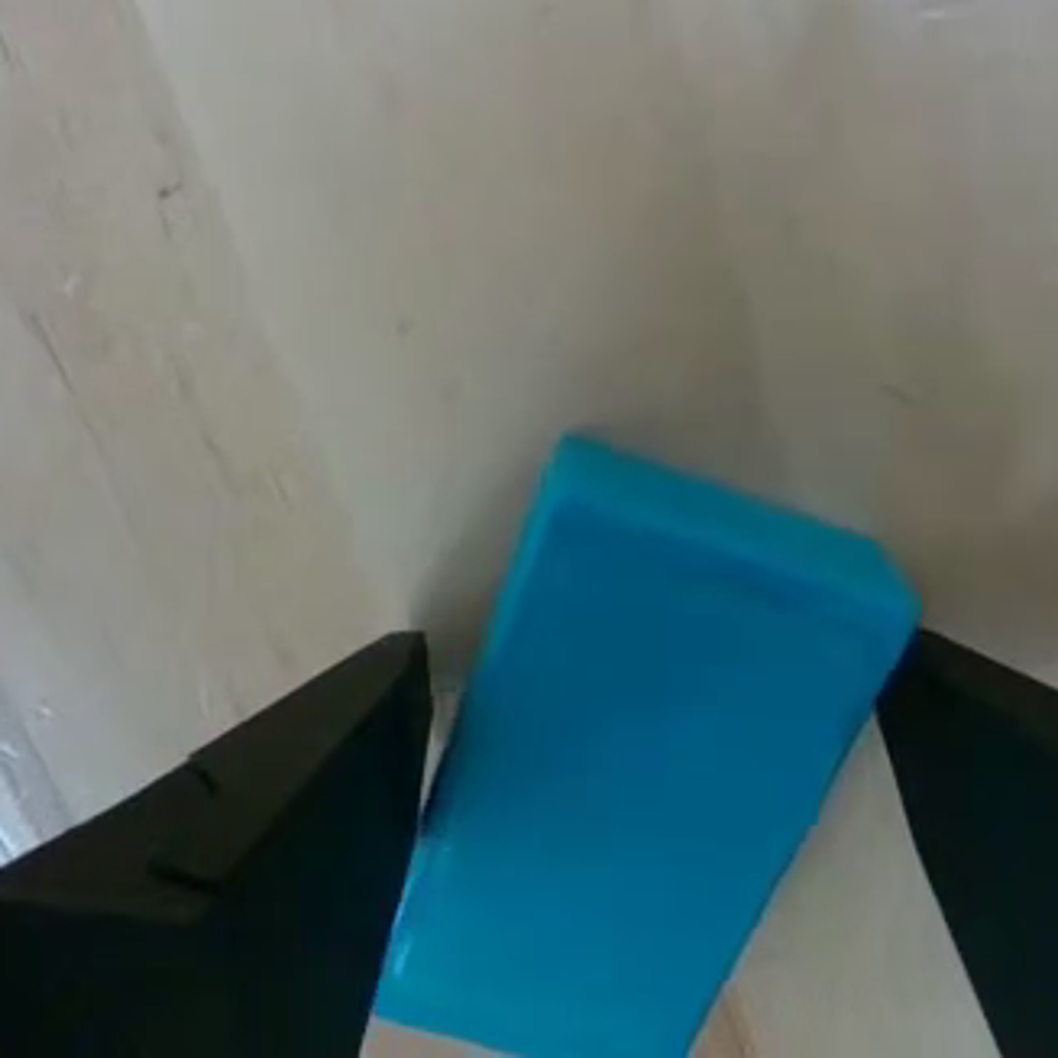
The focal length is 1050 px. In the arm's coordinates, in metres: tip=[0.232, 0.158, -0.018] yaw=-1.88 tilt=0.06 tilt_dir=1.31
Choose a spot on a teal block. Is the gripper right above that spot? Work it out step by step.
Teal block: at (642, 749)
Going straight down, the gripper lands at: (666, 668)
Error right in the picture ≈ -0.003 m
Error up in the picture ≈ 0.004 m
Picture right, in the arm's axes = (cos(yaw), sin(yaw)) = (cos(-1.88), sin(-1.88)) = (-0.304, -0.953)
Picture up, in the arm's axes = (-sin(yaw), cos(yaw)) = (0.953, -0.304)
Move = error right × picture right + error up × picture up = -0.003 × (-0.304, -0.953) + 0.004 × (0.953, -0.304) = (0.005, 0.002) m
New position = tip + move = (0.232, 0.158) + (0.005, 0.002) = (0.237, 0.160) m
Distance to move = √(0.005² + 0.002²) = 0.005 m
Lined up (within 0.02 m)? 0.005 < 0.02, so yes
